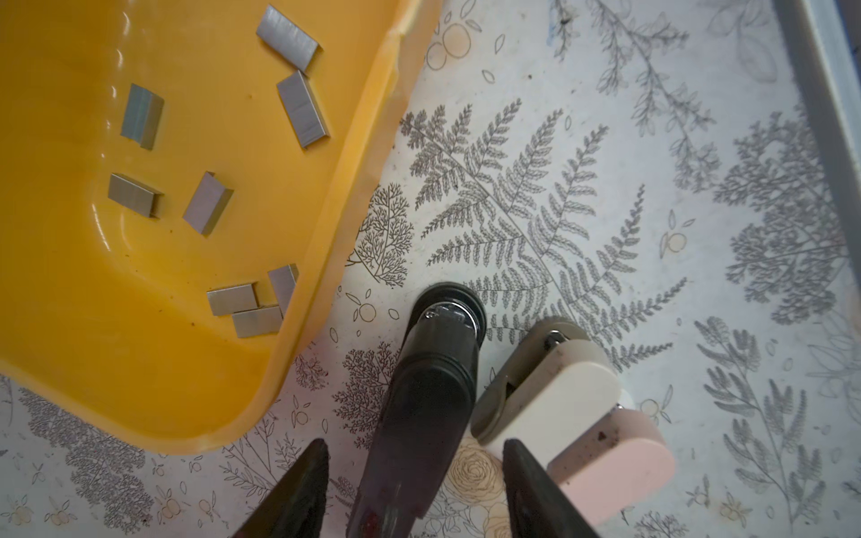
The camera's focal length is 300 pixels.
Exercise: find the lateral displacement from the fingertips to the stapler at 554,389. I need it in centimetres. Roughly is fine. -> right: 5 cm
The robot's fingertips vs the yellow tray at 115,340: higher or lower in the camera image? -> lower
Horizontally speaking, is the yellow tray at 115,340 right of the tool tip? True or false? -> false
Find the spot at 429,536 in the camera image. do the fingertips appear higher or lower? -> higher
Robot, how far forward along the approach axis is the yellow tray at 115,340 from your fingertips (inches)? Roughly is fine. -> 2 in
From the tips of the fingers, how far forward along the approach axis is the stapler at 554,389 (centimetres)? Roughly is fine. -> 2 cm
